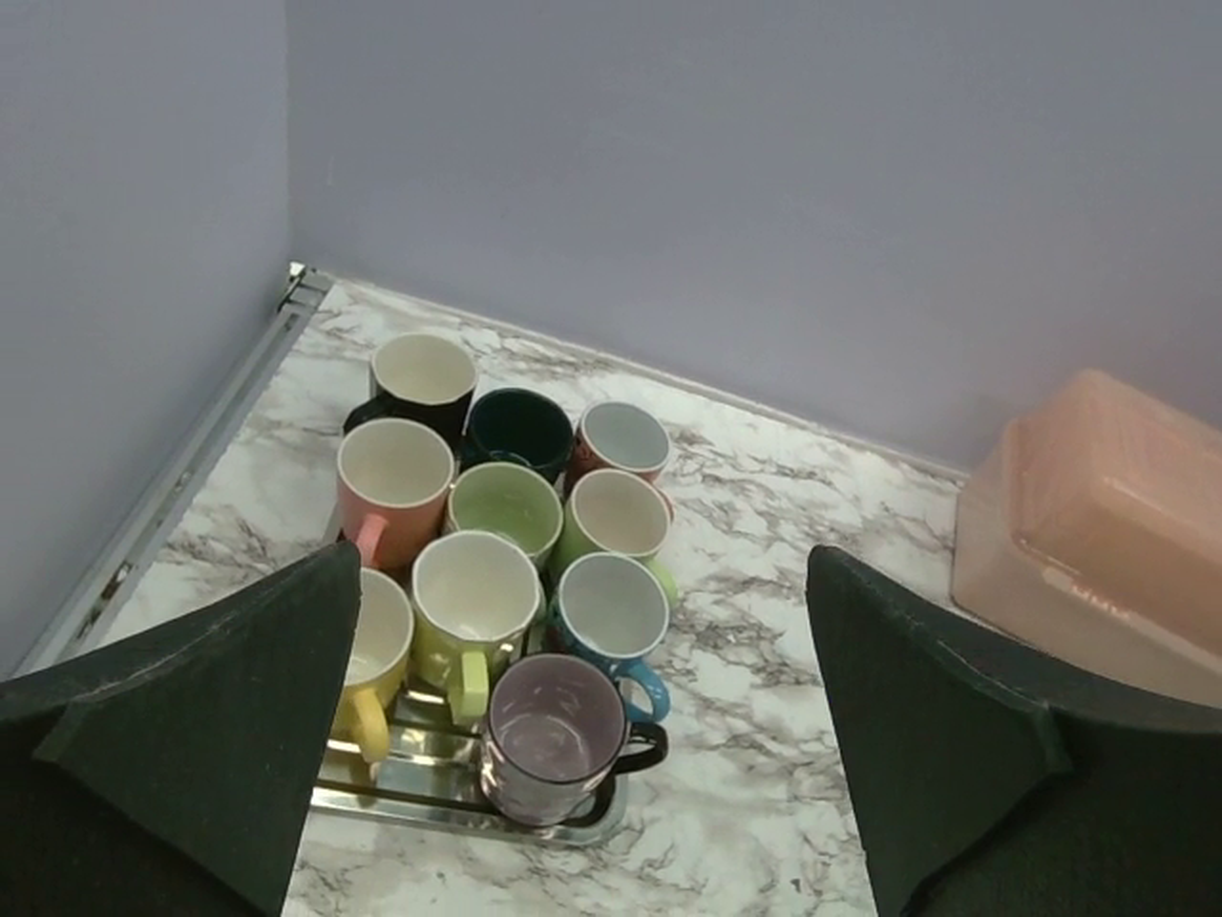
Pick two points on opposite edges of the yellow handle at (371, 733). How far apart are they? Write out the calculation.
Real span: about 4.2 cm
Edge pixels: (360, 690), (378, 761)
Apparent span = sqrt((378 - 360)^2 + (761 - 690)^2) = 73 px
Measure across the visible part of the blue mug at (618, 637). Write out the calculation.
Real span: about 8.1 cm
Edge pixels: (547, 637), (663, 637)
Apparent span = 663 - 547 = 116 px
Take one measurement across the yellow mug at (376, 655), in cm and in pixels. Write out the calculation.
Real span: about 10.2 cm
Edge pixels: (360, 748), (391, 579)
Apparent span = sqrt((391 - 360)^2 + (748 - 579)^2) = 172 px
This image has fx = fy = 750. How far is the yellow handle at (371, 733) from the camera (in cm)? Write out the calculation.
Distance = focal length * real span / apparent span = 750 * 4.2 / 73 = 43.2 cm
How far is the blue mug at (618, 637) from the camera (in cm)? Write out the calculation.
Distance = focal length * real span / apparent span = 750 * 8.1 / 116 = 52.4 cm
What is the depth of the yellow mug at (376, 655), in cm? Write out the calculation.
Distance = focal length * real span / apparent span = 750 * 10.2 / 172 = 44.5 cm
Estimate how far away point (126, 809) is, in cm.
7.8
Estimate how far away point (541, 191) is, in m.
0.733
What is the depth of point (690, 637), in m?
0.649
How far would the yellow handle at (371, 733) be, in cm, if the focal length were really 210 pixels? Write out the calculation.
Distance = focal length * real span / apparent span = 210 * 4.2 / 73 = 12.1 cm
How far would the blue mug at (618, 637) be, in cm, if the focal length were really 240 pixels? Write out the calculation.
Distance = focal length * real span / apparent span = 240 * 8.1 / 116 = 16.8 cm
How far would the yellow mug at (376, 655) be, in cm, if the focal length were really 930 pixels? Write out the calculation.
Distance = focal length * real span / apparent span = 930 * 10.2 / 172 = 55.2 cm
